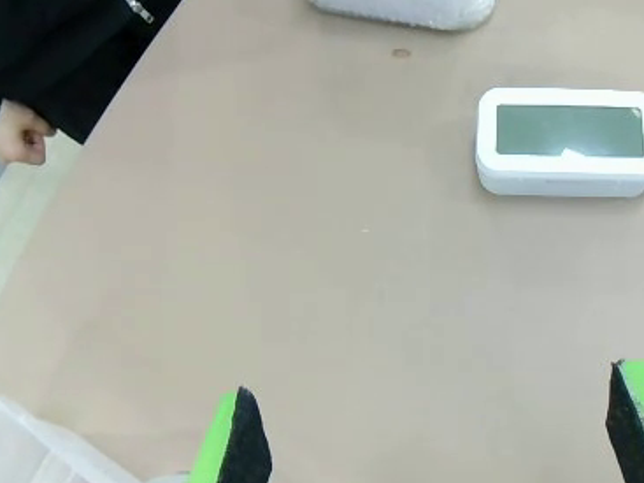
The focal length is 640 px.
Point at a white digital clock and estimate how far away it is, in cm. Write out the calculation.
Position in the image: (571, 143)
Endpoints: (569, 90), (569, 195)
Span in the image = 195 - 90 = 105 px
Real span: about 7.8 cm
Distance from the camera = focal length * real span / span in the image = 640 * 7.8 / 105 = 47.5 cm
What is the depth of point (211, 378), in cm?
46.6
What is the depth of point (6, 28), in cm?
54.5
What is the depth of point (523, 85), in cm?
51.4
